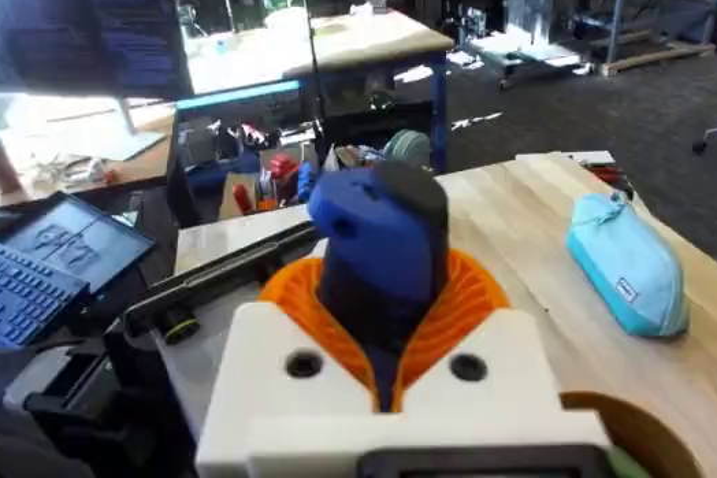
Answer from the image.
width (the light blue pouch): 10.2 cm
